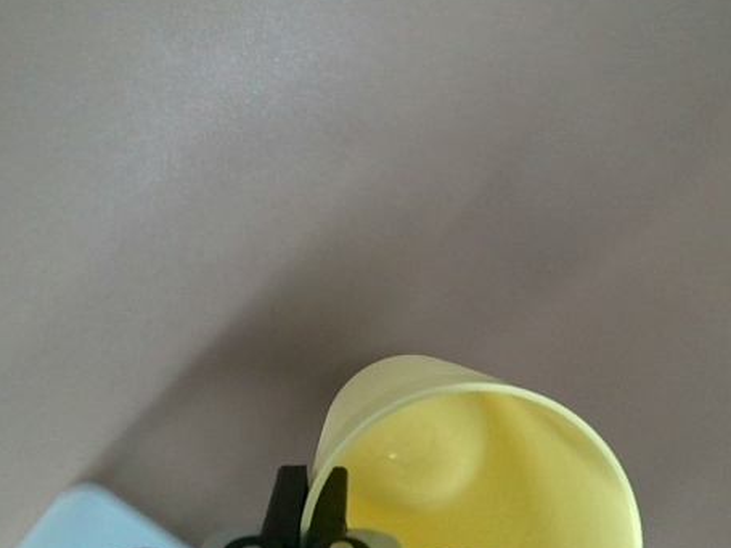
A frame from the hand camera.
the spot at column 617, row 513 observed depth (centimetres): 16
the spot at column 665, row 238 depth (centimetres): 28
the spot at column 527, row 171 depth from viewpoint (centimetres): 26
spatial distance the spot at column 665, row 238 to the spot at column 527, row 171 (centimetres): 7
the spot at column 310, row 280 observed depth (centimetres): 26
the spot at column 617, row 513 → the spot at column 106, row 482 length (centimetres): 20
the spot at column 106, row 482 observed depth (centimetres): 26
